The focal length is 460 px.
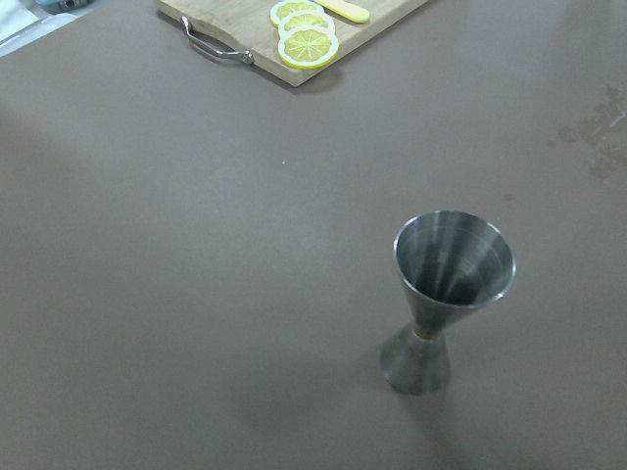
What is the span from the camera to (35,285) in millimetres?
321

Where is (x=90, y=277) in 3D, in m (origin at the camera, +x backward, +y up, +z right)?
(-0.323, -0.028, -0.158)

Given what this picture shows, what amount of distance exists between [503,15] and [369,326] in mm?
407

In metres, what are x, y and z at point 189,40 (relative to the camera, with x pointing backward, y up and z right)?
(-0.496, 0.215, -0.136)

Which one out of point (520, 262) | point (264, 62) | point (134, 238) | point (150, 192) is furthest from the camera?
point (264, 62)

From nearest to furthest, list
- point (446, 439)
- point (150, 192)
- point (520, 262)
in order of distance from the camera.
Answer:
point (446, 439) < point (520, 262) < point (150, 192)

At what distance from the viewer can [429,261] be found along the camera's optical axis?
210 millimetres

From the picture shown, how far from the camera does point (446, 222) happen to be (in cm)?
19.7

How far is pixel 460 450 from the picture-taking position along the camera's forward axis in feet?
0.804

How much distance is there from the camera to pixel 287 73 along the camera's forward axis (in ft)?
1.417

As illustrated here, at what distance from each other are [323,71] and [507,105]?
17.7 centimetres

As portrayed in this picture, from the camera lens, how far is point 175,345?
28.9 cm

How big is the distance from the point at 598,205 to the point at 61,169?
0.433 m

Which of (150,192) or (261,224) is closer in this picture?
(261,224)

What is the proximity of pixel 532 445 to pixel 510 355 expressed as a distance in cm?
5.0

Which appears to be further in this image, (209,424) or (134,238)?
(134,238)

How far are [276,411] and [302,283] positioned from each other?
8.6 centimetres

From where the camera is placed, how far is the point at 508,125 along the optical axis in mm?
395

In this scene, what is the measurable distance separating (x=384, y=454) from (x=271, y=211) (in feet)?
0.614

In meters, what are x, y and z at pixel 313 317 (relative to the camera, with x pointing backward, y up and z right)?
(-0.296, -0.052, 0.000)

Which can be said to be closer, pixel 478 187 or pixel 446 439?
pixel 446 439

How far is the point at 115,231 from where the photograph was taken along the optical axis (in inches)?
13.64

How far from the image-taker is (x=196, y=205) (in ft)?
1.174
